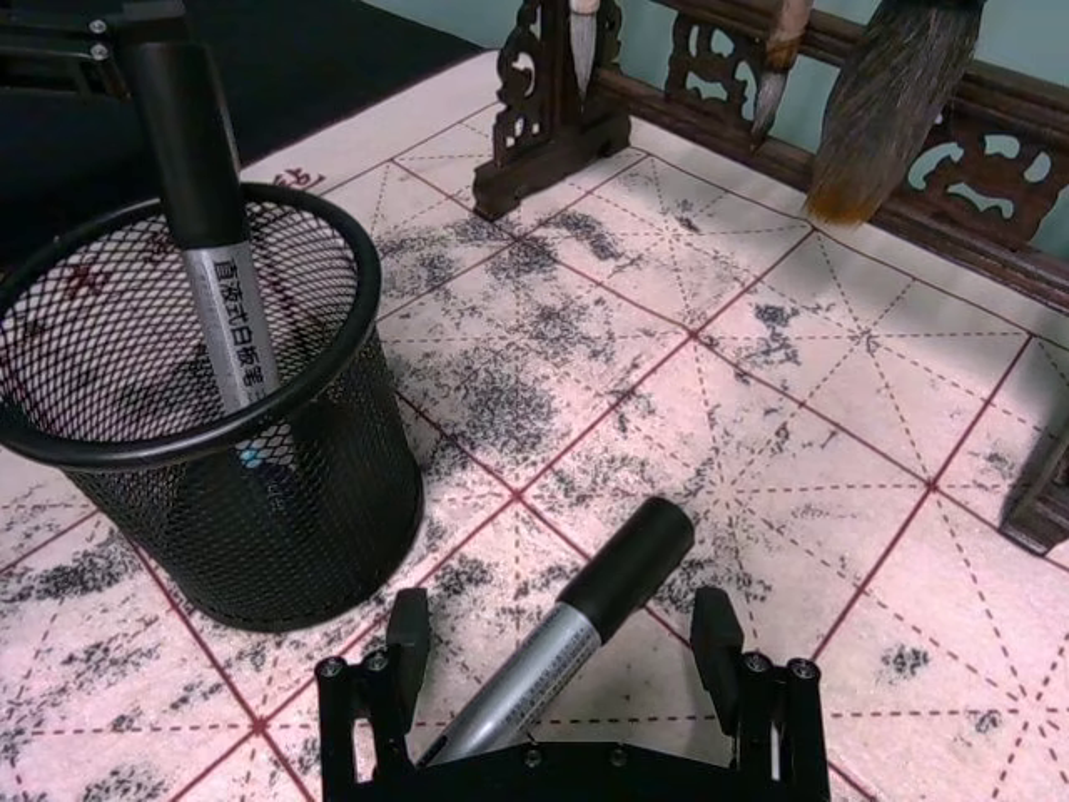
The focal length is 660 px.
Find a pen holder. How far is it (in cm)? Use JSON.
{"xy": [276, 508], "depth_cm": 15.0}
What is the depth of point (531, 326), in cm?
27.0
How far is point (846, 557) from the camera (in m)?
0.205
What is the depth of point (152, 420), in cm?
21.1
